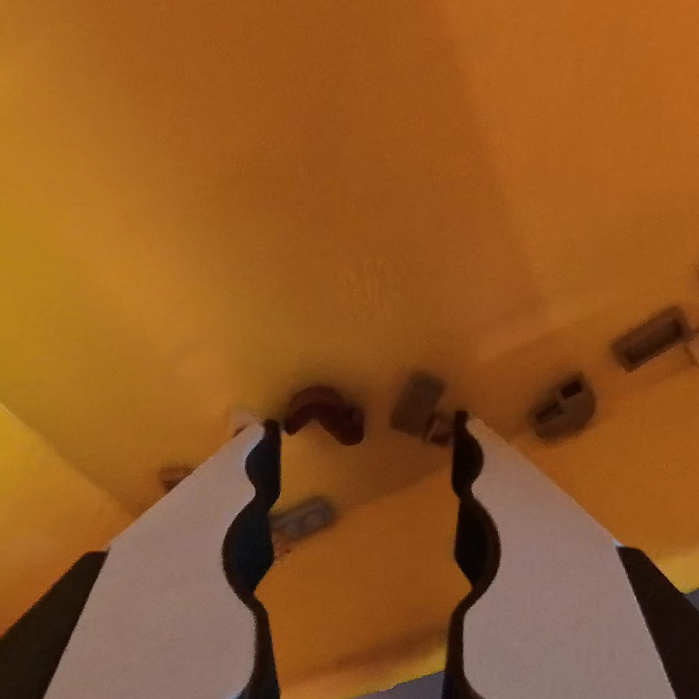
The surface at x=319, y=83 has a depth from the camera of 12.3 centimetres.
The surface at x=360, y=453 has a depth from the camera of 16.1 centimetres.
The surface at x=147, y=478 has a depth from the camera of 16.4 centimetres.
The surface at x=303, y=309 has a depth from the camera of 14.2 centimetres.
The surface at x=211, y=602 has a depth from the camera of 7.9 centimetres.
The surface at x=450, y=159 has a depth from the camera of 12.8 centimetres.
